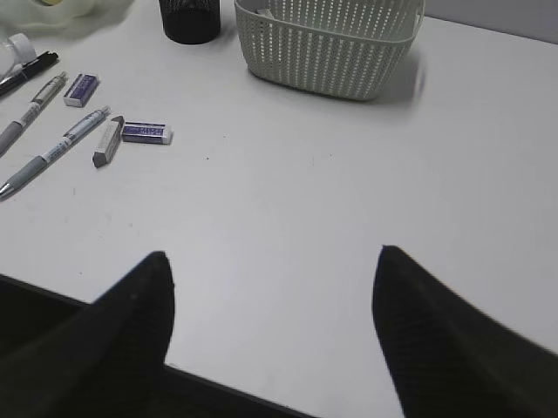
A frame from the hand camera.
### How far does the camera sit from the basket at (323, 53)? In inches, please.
18.2in

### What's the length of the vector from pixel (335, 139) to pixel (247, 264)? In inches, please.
7.1in

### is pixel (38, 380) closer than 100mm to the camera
yes

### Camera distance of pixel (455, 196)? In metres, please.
0.431m

